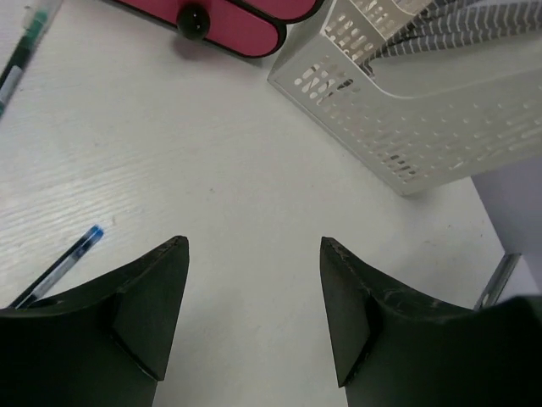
<question>Are my fingertips within 20 inches of the green pen?
A: Yes
B: No</question>
<answer>A</answer>
<question>The knob sits on which side of the fingers, left or right?
A: left
B: right</question>
<answer>A</answer>
<question>Along the approach vector, what's the offset from the TCP to the knob?
A: 60 inches
B: 9 inches
C: 32 inches
D: 17 inches</question>
<answer>B</answer>
